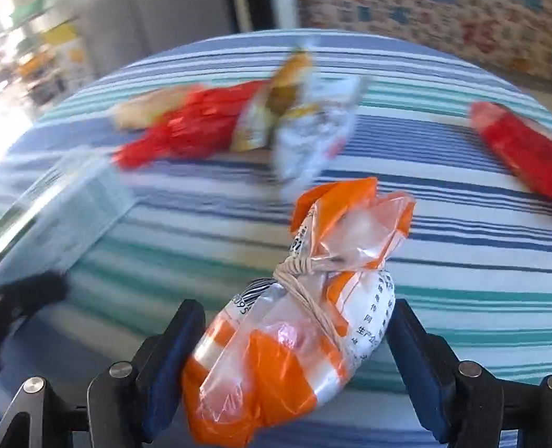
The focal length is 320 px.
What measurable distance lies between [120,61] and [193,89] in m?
1.27

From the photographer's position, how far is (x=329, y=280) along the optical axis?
0.309 ft

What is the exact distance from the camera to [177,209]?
0.593 ft

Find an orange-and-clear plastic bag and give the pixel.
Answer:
(291,336)

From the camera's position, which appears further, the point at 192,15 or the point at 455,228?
the point at 192,15

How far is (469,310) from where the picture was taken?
0.386 feet

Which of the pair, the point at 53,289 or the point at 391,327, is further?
the point at 53,289

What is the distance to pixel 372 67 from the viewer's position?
0.28 m

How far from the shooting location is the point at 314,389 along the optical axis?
77 millimetres

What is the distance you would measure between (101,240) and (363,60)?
0.29 m

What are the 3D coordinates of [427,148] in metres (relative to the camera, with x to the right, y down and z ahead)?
(0.099, -0.050, 0.189)

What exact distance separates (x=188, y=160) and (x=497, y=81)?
12.15 inches

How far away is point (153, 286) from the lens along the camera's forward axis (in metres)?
0.15

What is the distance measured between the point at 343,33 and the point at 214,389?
16.35 inches

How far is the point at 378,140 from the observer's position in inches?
7.84

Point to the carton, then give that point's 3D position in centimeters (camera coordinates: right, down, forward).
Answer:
[55, 210], at (-11.8, -0.7, 14.1)

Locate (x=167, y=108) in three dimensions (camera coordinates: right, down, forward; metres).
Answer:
(-0.088, -0.092, 0.234)

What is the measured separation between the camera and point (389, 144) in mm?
195

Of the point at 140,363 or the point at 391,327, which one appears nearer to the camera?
the point at 140,363
